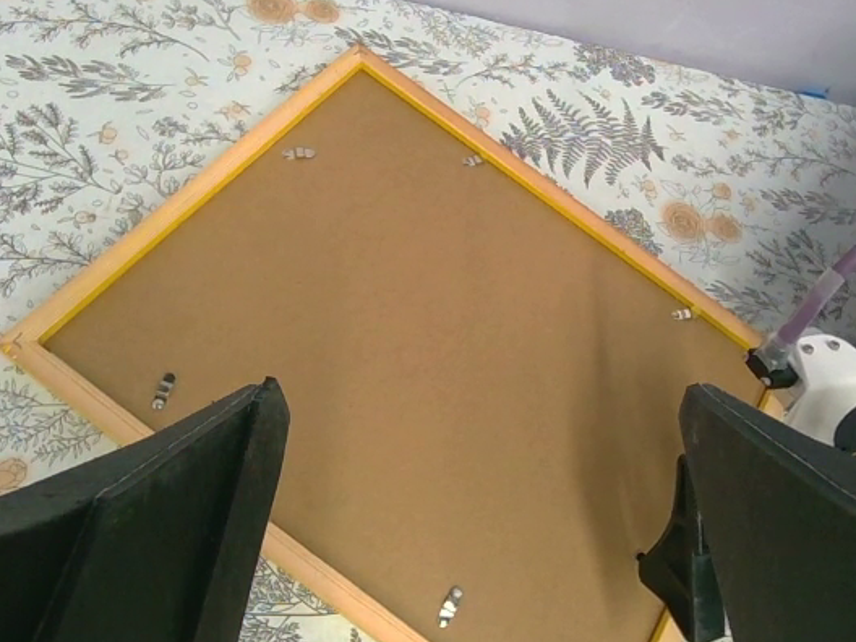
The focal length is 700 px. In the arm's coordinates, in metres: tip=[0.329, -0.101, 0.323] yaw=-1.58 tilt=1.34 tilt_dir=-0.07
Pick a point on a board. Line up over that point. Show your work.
Board: pixel (419, 281)
Where the gripper would land: (349, 551)
Gap right in the picture ≈ 0.032 m
Gap up in the picture ≈ 0.184 m
Picture right, in the arm's axes = (cos(yaw), sin(yaw)) = (cos(-1.58), sin(-1.58)) = (-0.009, -1.000)
Picture up, in the arm's axes = (-sin(yaw), cos(yaw)) = (1.000, -0.009)
Move = gap right × picture right + gap up × picture up = 0.032 × (-0.009, -1.000) + 0.184 × (1.000, -0.009) = (0.184, -0.034) m
New position = tip + move = (0.329, -0.101) + (0.184, -0.034) = (0.513, -0.135) m
Length of the move = √(0.184² + (-0.034)²) = 0.187 m
Lined up to begin with (within 0.02 m)? 0.187 ≥ 0.02, so no
